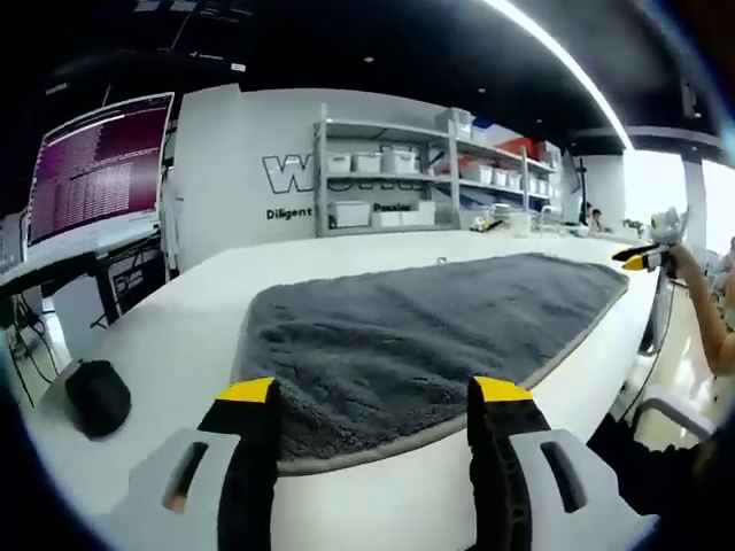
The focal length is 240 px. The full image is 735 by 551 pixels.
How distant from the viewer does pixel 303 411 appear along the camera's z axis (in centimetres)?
12.1

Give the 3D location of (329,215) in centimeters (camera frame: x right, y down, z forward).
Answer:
(-46.3, -64.0, 256.2)

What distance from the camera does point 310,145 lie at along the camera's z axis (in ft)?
8.231

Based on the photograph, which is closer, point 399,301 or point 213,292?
point 399,301

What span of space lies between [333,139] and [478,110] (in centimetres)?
243.1

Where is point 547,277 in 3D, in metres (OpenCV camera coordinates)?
(0.317, 0.005, 0.357)

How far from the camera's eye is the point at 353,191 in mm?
2815

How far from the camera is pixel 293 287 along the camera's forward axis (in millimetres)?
359

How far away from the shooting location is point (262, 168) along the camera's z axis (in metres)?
2.374

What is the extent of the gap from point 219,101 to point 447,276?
10.250ft

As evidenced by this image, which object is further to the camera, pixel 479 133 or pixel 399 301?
pixel 479 133

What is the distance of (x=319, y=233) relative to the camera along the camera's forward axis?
2.660m

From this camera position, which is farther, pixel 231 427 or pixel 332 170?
pixel 332 170

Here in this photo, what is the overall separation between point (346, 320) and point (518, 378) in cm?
17.0

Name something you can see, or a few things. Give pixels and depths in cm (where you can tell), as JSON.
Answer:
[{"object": "white table", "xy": [160, 333]}, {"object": "monitor", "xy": [98, 172]}, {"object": "grey towel", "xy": [436, 333], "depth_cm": 21.2}]

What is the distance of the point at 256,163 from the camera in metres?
2.329

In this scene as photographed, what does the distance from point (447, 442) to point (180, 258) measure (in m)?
2.917

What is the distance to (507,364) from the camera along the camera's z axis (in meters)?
0.154
